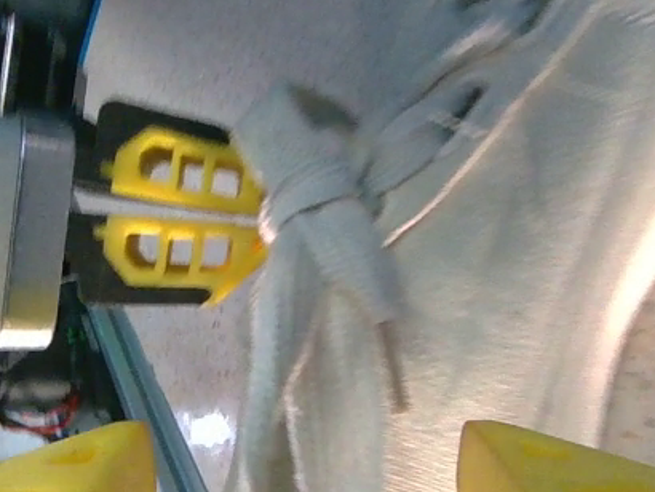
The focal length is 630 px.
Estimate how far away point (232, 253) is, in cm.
18.9
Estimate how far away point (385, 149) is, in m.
0.14
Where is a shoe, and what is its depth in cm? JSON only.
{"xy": [473, 237], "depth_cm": 13.4}
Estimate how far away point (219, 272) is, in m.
0.19
